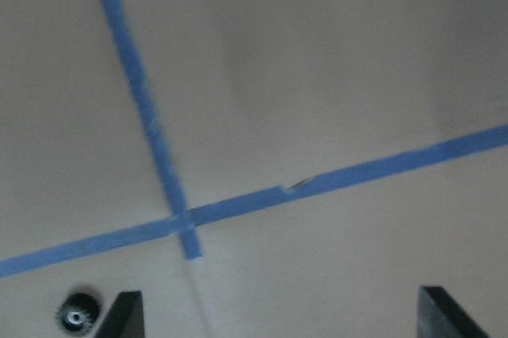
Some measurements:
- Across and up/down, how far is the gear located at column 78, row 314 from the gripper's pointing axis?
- Left 104 mm and down 51 mm
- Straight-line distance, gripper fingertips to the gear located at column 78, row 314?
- Roughly 143 mm
